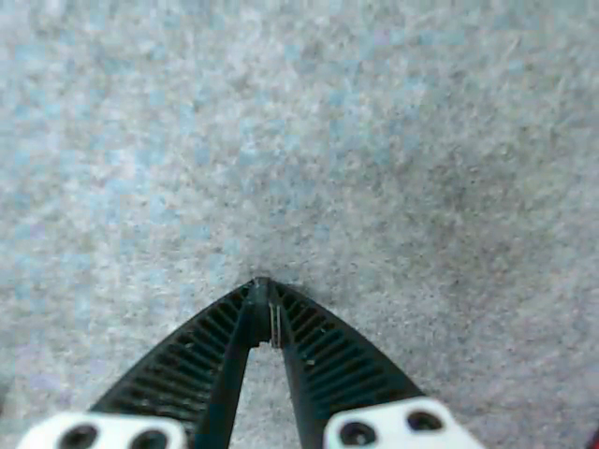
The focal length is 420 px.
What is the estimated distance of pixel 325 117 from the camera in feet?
0.326

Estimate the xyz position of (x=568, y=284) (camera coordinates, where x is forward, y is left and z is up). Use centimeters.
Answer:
(11.7, -7.7, -1.8)

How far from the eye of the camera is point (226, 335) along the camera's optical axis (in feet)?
0.322

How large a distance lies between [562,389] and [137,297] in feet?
0.432

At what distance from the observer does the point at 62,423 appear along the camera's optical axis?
7.3 centimetres

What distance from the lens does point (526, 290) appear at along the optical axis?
0.118m

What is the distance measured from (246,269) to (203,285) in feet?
0.043

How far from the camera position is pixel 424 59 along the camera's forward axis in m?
0.095

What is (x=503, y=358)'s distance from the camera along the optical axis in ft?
0.418

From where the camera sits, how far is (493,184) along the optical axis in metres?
0.106

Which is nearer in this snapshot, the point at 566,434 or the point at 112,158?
the point at 112,158

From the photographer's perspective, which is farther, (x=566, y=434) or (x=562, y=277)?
(x=566, y=434)

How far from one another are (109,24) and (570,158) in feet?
0.363

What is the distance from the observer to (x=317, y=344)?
0.310 ft

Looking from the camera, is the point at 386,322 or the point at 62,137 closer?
the point at 62,137

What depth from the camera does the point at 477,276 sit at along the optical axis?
4.57 inches

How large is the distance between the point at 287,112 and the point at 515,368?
0.335ft

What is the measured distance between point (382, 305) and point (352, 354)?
3.0 cm

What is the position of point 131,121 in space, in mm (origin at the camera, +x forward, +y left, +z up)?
(100, 37, 23)

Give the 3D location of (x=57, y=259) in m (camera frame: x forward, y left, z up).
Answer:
(0.114, 0.062, -0.010)

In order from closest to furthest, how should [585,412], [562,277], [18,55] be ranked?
[18,55]
[562,277]
[585,412]

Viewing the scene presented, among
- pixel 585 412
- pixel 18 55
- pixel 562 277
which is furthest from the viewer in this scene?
pixel 585 412
